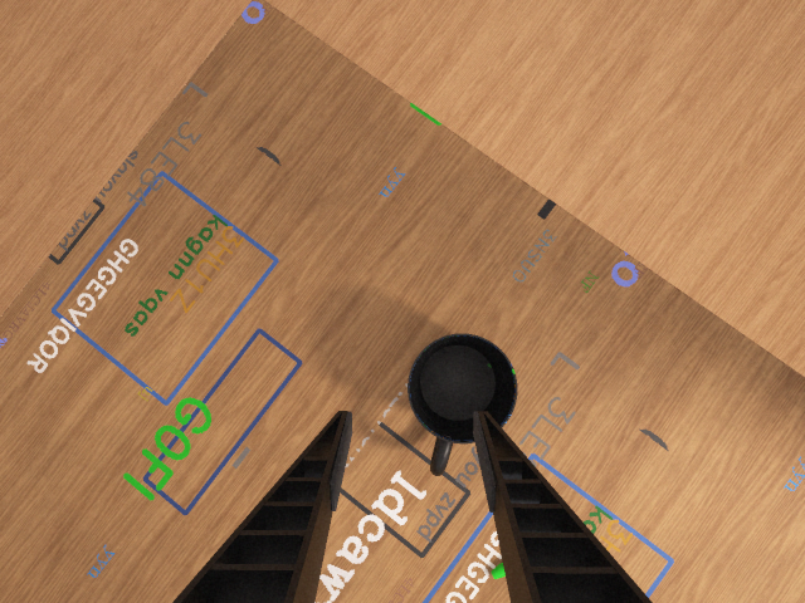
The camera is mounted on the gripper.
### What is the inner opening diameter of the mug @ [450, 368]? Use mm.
About 69 mm.

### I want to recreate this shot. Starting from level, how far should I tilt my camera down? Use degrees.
About 83 degrees.

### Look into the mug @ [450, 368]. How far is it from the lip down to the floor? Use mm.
About 70 mm.

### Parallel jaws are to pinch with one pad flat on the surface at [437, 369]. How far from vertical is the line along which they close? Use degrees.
About 0 degrees.

